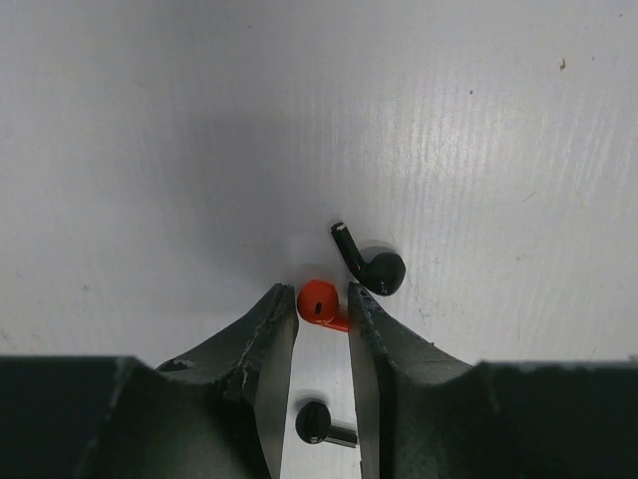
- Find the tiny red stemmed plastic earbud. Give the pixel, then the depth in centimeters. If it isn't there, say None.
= column 316, row 299, 14.4 centimeters
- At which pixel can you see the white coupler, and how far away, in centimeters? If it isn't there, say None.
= None
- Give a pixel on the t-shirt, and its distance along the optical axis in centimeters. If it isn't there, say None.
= None
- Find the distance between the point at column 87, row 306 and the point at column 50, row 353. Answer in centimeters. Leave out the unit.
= 3.0
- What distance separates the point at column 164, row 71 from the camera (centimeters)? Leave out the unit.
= 12.2
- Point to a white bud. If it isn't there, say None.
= None
